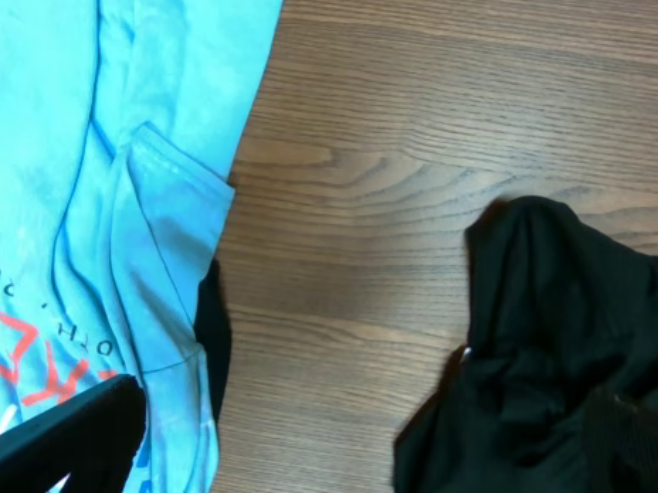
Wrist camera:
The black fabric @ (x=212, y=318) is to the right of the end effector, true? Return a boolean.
false
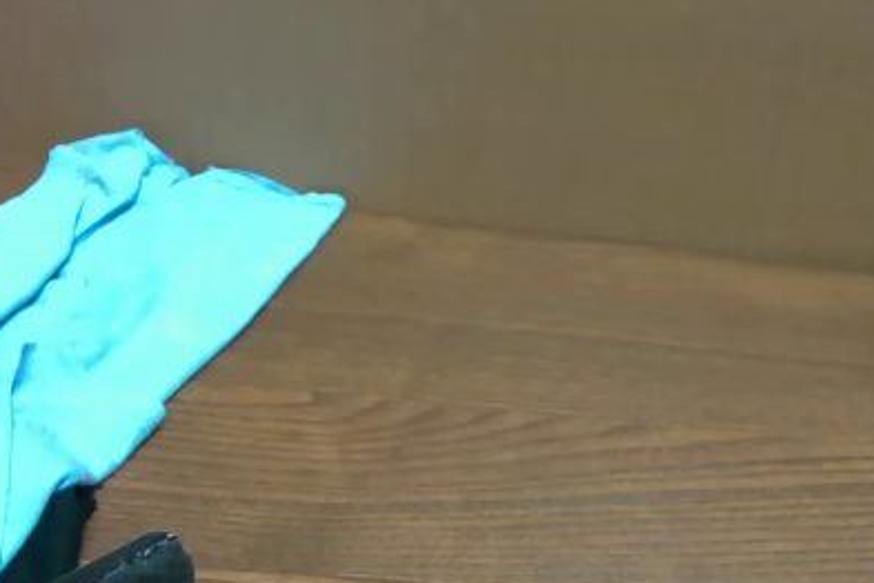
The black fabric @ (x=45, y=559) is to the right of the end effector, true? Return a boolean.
false
